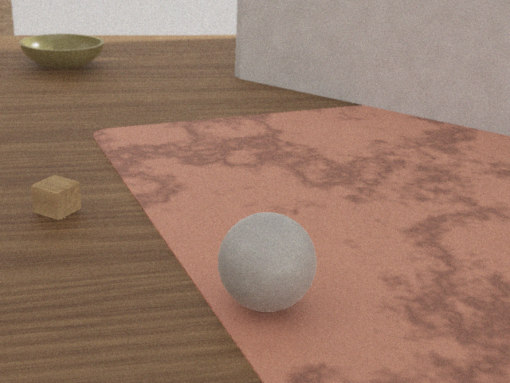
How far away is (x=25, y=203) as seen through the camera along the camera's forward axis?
15.93 inches

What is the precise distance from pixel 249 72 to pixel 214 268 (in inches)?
14.16

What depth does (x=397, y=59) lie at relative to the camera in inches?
23.02

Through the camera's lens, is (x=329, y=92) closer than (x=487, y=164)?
No

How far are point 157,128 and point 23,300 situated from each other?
9.47 inches

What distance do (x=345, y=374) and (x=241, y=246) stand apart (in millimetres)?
65

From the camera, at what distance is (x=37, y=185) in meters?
0.383

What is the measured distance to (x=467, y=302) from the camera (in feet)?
1.067

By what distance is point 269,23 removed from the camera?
641 mm

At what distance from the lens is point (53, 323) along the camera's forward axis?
29.7 centimetres

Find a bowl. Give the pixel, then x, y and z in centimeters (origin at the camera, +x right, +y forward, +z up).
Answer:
(62,44), at (-19.7, 72.9, 15.1)

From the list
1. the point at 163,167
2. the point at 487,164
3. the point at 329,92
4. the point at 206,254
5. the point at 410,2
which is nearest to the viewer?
the point at 206,254

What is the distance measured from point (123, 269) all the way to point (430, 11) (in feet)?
1.129

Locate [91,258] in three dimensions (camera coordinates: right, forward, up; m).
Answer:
(-0.080, 0.349, -0.033)

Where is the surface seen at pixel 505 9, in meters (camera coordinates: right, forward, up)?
(0.185, 0.526, 0.134)

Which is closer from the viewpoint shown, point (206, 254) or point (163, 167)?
point (206, 254)

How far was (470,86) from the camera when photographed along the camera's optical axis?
55.8cm

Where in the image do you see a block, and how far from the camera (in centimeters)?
[56, 197], 37.8 centimeters

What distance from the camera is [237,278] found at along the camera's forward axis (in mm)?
291
